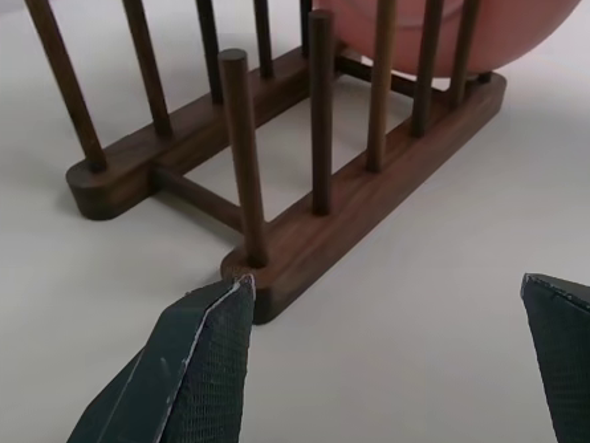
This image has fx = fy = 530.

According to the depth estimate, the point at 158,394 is 6.4 cm from the camera.
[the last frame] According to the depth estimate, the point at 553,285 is 8.8 cm from the camera.
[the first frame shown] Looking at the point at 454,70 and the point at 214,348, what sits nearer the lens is the point at 214,348.
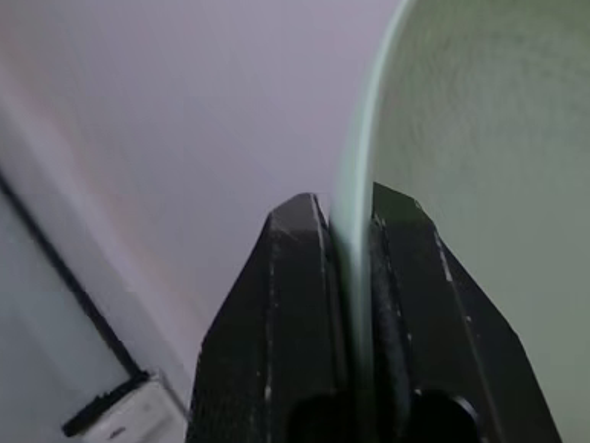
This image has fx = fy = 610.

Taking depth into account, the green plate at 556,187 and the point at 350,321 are 11.3 cm apart.
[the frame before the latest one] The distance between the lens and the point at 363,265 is 22.2 cm.
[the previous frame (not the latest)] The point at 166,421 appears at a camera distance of 6.1 cm.
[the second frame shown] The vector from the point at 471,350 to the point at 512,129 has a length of 10.4 cm.
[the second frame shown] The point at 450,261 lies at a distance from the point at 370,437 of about 2.2 cm.
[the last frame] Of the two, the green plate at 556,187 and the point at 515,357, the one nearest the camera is the point at 515,357.
